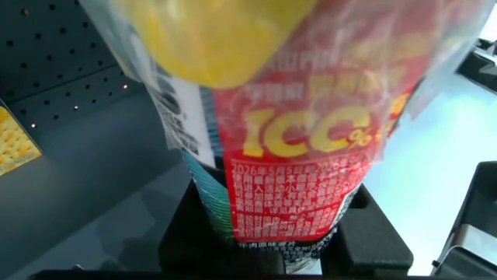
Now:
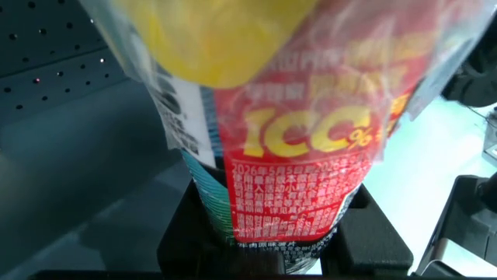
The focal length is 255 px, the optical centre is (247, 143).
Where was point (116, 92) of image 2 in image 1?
[138, 99]
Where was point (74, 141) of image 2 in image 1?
[103, 141]
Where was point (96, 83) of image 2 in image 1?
[120, 92]
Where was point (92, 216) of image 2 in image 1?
[119, 202]
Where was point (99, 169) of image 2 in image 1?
[124, 163]
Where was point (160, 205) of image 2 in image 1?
[177, 193]
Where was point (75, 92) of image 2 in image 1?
[103, 101]
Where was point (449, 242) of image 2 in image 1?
[470, 227]
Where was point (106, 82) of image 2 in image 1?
[128, 91]
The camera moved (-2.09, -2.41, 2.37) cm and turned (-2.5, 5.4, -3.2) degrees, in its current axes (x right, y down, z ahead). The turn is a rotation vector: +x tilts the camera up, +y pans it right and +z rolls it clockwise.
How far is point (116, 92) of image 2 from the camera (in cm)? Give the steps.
In image 1: (138, 99)
Lens distortion: small
With the camera's turn undone = (138, 99) rotated by (2.5, -5.4, 3.2) degrees = (110, 78)
Disparity in y = 78 - 92 = -14 px
Pixels from centre = 78 - 143 = -65 px
Depth = (focal length * move down - pixels from centre * move ahead) / disparity = (255 * (-2.41) - (-65) * 2.37) / (-14) = (-614.55 - (-154.05)) / (-14) = -460.5 / (-14) = 32.9 cm
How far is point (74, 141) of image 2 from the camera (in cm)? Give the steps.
In image 1: (103, 141)
Lens distortion: small
With the camera's turn undone = (103, 141) rotated by (2.5, -5.4, 3.2) degrees = (70, 120)
Disparity in y = 120 - 141 = -21 px
Pixels from centre = 120 - 143 = -23 px
Depth = (focal length * move down - pixels from centre * move ahead) / disparity = (255 * (-2.41) - (-23) * 2.37) / (-21) = (-614.55 - (-54.51)) / (-21) = -560.04 / (-21) = 26.7 cm
